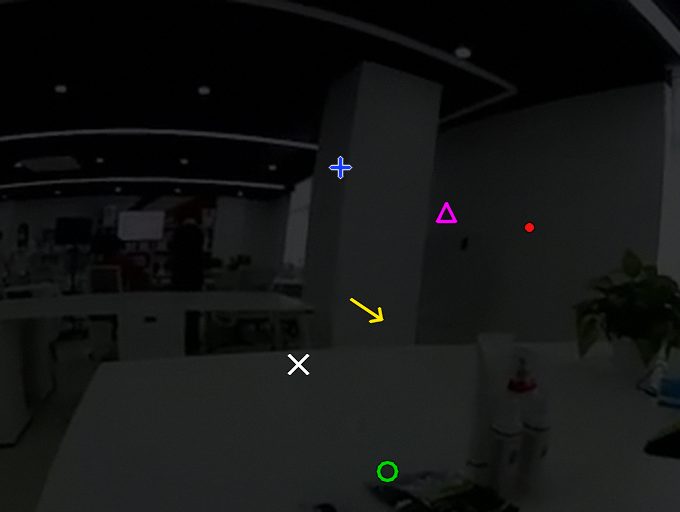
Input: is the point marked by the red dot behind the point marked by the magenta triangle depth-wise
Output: No.
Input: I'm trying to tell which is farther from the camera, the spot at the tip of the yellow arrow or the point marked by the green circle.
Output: The spot at the tip of the yellow arrow.
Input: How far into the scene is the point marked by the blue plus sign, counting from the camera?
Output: 3.08 m.
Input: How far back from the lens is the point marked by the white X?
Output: 1.02 m.
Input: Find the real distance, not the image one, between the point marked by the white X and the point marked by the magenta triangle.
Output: 3.11 m.
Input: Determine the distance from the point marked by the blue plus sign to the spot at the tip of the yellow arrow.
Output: 1.13 m.
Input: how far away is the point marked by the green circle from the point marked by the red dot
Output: 2.94 m.
